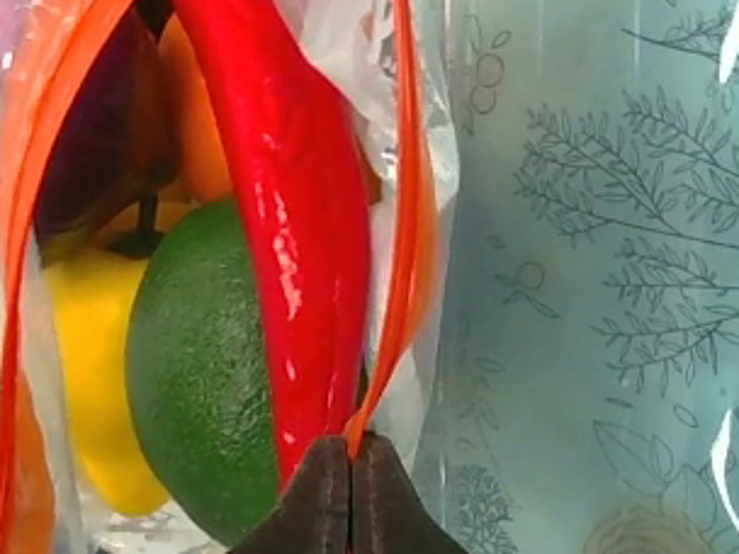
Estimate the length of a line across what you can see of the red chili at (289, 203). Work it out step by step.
True span ~ 2.5 cm
Opposite edges: (241, 215), (366, 186)
Span in the image = sqrt((366 - 241)**2 + (215 - 186)**2) = 128 px
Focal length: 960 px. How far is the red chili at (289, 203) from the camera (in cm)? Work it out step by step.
Depth = focal length * true span / span in the image = 960 * 2.5 / 128 = 18.8 cm
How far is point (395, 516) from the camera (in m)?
0.108
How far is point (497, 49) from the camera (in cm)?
26.4
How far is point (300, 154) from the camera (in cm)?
18.0
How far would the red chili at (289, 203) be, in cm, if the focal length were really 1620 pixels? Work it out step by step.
Depth = focal length * true span / span in the image = 1620 * 2.5 / 128 = 31.6 cm
